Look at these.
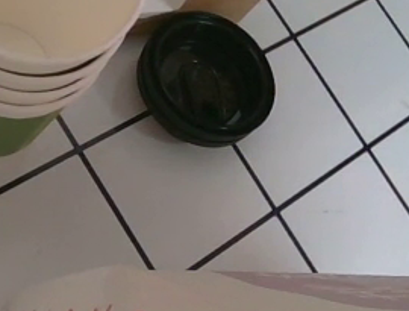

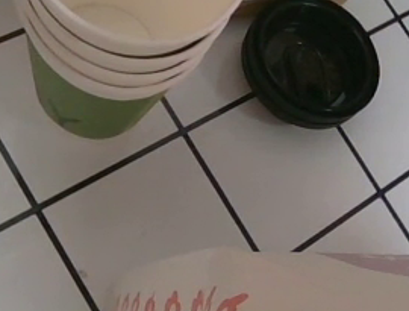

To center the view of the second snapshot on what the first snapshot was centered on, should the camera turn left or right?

right

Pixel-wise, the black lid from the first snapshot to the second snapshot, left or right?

right

